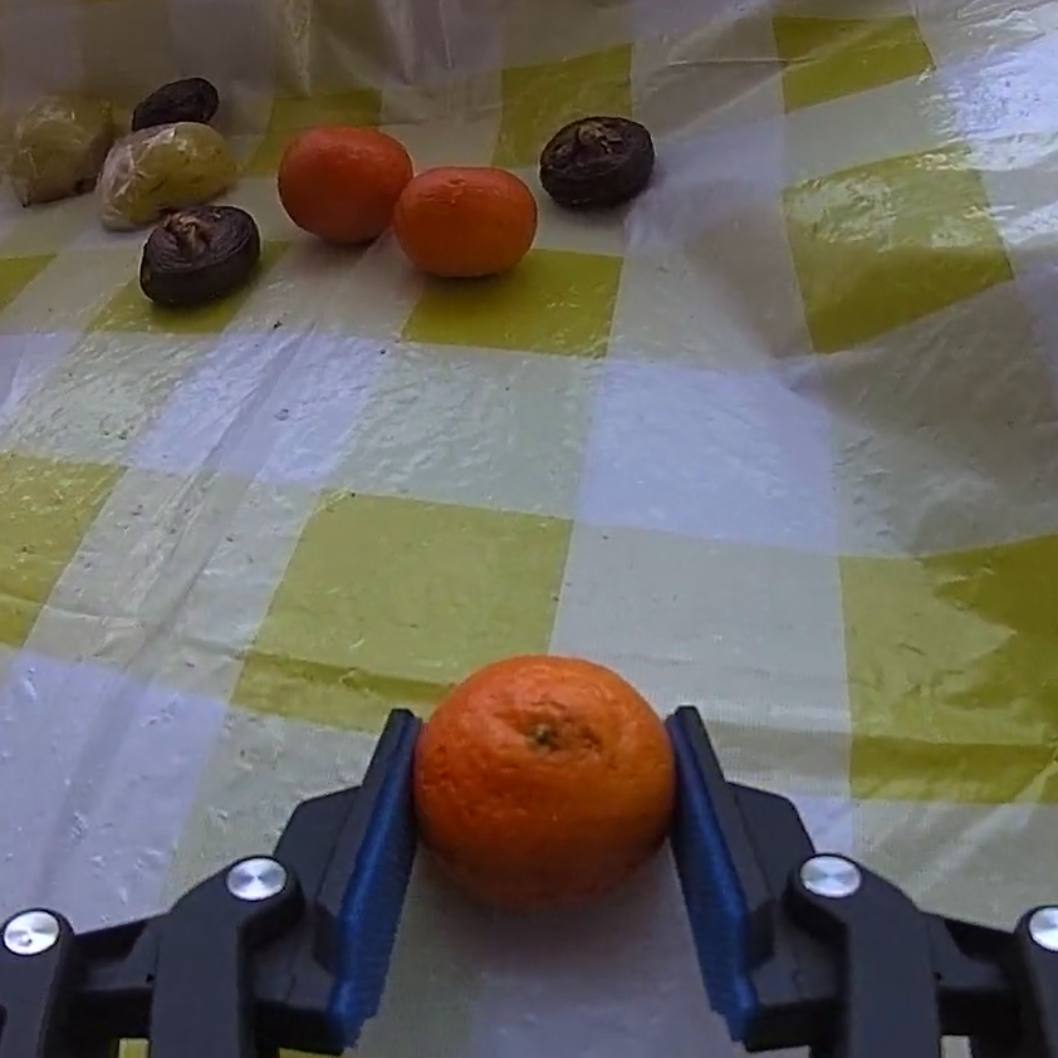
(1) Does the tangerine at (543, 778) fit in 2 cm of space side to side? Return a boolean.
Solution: false
